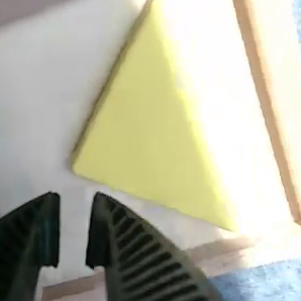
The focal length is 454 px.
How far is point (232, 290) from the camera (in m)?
0.180
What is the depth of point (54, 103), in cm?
14.4
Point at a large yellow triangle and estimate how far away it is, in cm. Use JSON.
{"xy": [159, 131], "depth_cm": 14.1}
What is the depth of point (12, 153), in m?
0.154
